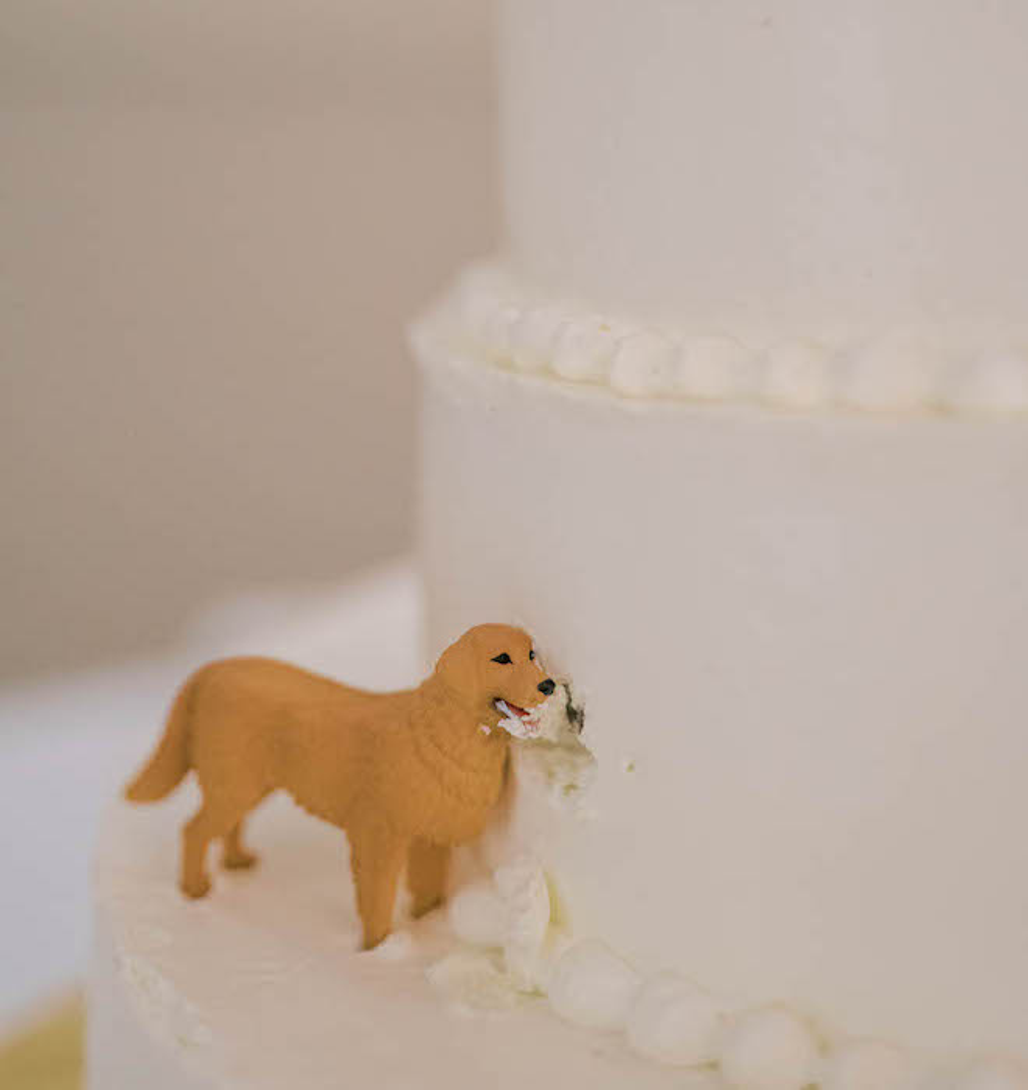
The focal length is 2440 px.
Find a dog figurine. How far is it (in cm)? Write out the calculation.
Location: (352, 762)
Opposite edges: (128, 787), (555, 687)
Size in the image = sqrt((555 - 128)**2 + (787 - 687)**2) = 439 px
Actual size ~ 7.8 cm
Distance = focal length * actual size / size in the image = 2440 * 7.8 / 439 = 43.4 cm
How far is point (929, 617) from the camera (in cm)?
37.3
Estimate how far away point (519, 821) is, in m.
0.427
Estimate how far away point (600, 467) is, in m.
0.395
